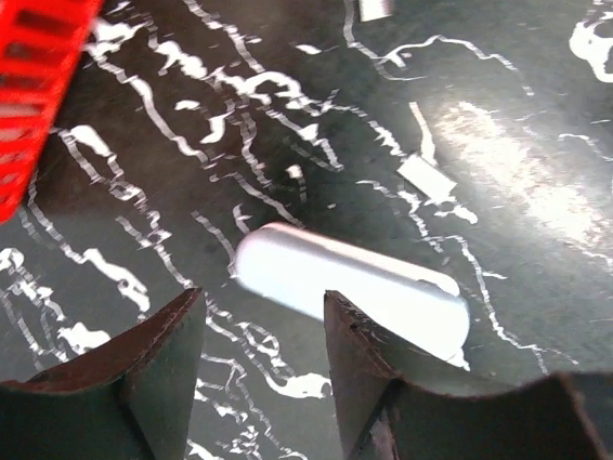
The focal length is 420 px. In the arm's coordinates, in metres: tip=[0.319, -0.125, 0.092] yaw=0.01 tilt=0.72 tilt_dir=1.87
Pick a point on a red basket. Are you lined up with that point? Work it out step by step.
Red basket: pixel (0, 44)
Where the gripper would land if it went straight down: (285, 272)
Error right in the picture ≈ -0.115 m
Error up in the picture ≈ 0.093 m
Picture right, in the arm's axes = (cos(yaw), sin(yaw)) = (cos(0.01), sin(0.01)) = (1.000, 0.010)
Picture up, in the arm's axes = (-sin(yaw), cos(yaw)) = (-0.010, 1.000)
Move = error right × picture right + error up × picture up = -0.115 × (1.000, 0.010) + 0.093 × (-0.010, 1.000) = (-0.116, 0.092) m
Target = tip + move = (0.319, -0.125) + (-0.116, 0.092) = (0.203, -0.033) m
Distance to move = √((-0.116)² + 0.092²) = 0.148 m
Lined up (within 0.02 m)? 0.148 ≥ 0.02, so no
